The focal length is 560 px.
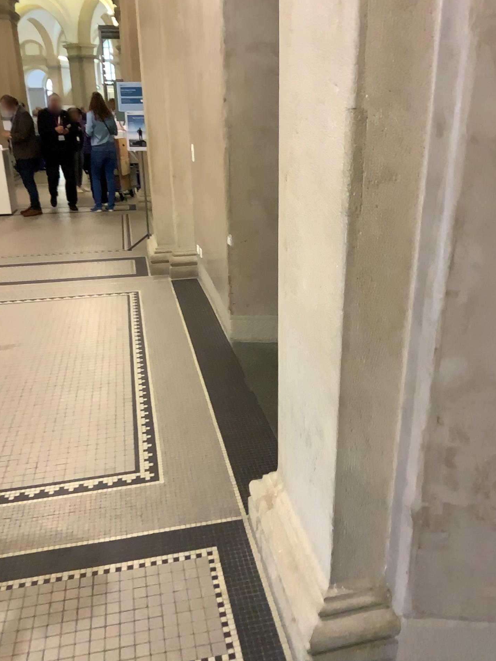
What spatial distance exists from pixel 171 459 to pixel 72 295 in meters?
2.82

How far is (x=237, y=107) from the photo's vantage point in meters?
3.35

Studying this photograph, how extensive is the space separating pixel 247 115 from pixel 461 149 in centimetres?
252

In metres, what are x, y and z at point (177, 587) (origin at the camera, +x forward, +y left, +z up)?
(1.87, 0.24, -0.86)

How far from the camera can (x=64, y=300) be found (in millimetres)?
4829

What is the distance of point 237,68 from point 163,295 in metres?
2.13

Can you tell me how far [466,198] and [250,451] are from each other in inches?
70.1

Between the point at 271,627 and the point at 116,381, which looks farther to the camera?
the point at 116,381

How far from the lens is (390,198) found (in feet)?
3.87

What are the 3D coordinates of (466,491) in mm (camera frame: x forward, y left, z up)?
(1354, -531, -390)

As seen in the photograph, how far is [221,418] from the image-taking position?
9.49ft

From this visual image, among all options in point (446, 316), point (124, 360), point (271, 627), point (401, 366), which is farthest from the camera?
point (124, 360)

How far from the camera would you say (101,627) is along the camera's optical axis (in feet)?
5.69

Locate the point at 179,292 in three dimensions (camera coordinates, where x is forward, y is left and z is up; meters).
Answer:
(4.94, 0.61, 0.33)

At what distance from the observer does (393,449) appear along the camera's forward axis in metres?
1.41

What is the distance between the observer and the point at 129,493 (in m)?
2.35

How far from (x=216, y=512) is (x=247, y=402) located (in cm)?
92

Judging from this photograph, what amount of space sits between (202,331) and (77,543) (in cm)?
212

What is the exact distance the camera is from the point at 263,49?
10.6 feet

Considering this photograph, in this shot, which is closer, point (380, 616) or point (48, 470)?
point (380, 616)

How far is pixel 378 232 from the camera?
3.94 ft

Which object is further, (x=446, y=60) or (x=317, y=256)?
(x=317, y=256)

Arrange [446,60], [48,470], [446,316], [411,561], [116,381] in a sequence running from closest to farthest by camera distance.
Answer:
[446,60] → [446,316] → [411,561] → [48,470] → [116,381]
